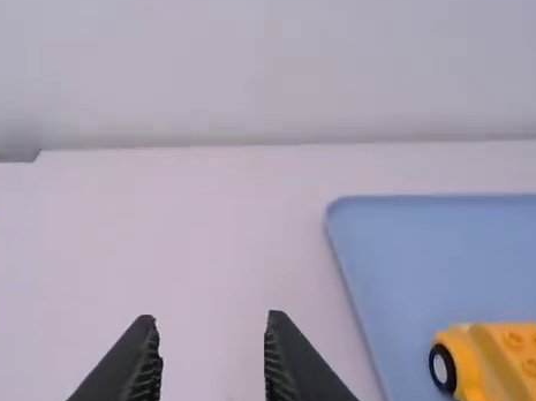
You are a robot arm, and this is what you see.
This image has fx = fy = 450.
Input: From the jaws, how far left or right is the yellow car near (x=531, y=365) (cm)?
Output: 17.2 cm to the right.
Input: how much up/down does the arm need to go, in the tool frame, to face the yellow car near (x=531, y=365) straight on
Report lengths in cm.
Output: 12.6 cm down.
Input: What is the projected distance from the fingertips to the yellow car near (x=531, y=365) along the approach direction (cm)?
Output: 10.1 cm.
